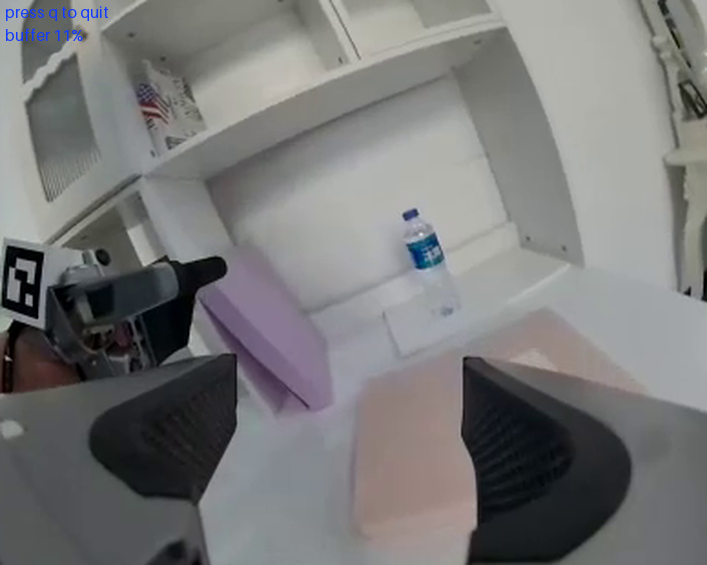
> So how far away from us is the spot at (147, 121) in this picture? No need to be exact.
39cm
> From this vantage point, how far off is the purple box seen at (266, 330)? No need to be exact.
47cm
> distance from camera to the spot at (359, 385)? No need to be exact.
52cm
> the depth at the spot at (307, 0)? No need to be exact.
35cm
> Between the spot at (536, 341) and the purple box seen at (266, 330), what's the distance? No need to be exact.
42cm
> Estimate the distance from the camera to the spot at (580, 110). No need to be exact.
54cm
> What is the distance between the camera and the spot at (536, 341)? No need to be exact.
35cm
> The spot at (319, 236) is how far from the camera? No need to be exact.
69cm
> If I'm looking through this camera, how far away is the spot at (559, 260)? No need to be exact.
54cm
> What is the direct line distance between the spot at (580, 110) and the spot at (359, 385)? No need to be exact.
91cm
